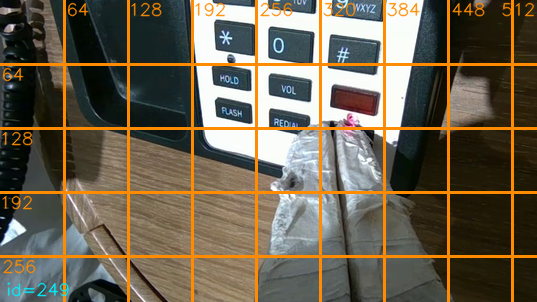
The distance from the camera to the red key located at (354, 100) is 11.7cm.
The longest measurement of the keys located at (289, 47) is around 1.5cm.
